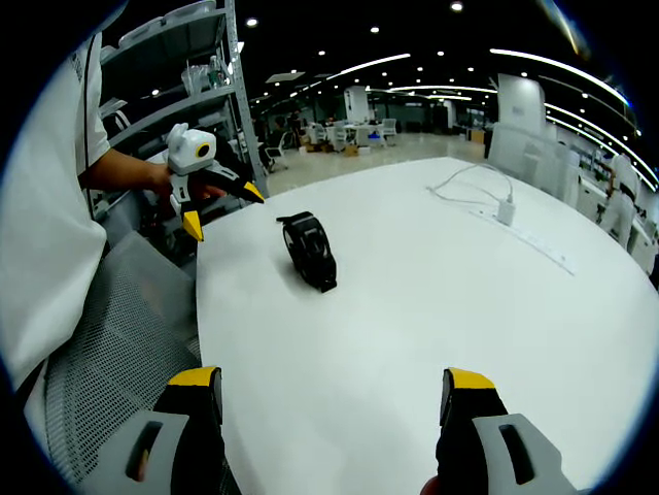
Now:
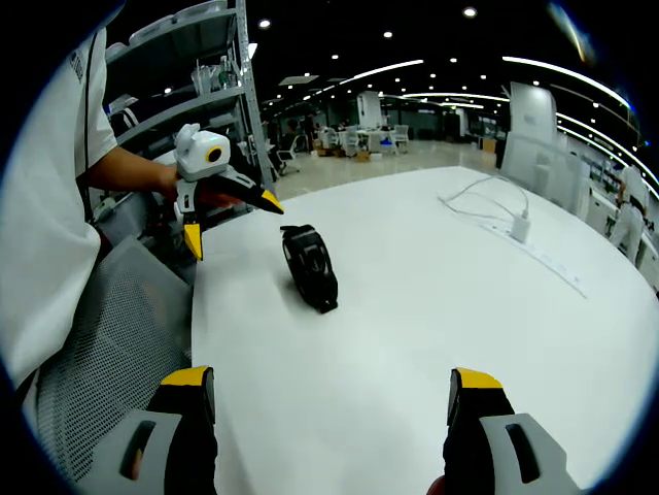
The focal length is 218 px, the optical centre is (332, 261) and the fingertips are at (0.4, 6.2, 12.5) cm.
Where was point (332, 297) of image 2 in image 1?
[331, 277]
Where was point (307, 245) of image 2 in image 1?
[307, 229]
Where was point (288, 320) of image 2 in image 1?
[290, 301]
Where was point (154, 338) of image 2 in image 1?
[161, 329]
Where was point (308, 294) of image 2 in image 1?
[309, 275]
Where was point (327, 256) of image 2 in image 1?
[326, 238]
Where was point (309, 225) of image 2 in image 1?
[307, 212]
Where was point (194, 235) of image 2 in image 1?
[193, 220]
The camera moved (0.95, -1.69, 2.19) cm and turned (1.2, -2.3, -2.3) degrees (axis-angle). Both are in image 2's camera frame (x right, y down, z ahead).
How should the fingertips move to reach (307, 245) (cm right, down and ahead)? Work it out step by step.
In image 1: (307, 229)
Lens distortion: small
Without the rotation = (307, 229) rotated by (-1.2, 2.3, 2.3) degrees = (317, 233)
Shift in y = 233 - 245 = -12 px
Pixels from centre = 233 - 261 = -28 px
Depth = (focal length · move down - pixels from centre · move ahead) / shift = (218 · (-1.69) - (-28) · 2.19) / (-12) = (-368.42 - (-61.32)) / (-12) = -307.1 / (-12) = 25.6 cm
Right of the camera = (x - centre x) · depth / focal length = (307 - 332) · 25.6 / 218 = -2.9 cm
Down from the camera = (y - centre y) · depth / focal length = (245 - 261) · 25.6 / 218 = -1.9 cm
From the fingertips = (right, down, depth) - fingertips = (-2.9, -1.9, 25.6) - (0.4, 6.2, 12.5) = (-3.3, -8.1, 13.1) cm
Is that point where the fingertips would close? no
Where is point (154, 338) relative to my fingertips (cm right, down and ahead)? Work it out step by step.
In image 1: (161, 329)
Lens distortion: too large to triangulate
Estimated depth ≈ 21.1 cm
Right of the camera ≈ -24.3 cm
Down from the camera ≈ 10.5 cm
From the fingertips = (right, down, depth) - fingertips = (-24.3, 10.5, 21.1) - (0.4, 6.2, 12.5) = (-24.7, 4.3, 8.6) cm
Is that point where the fingertips would close? no
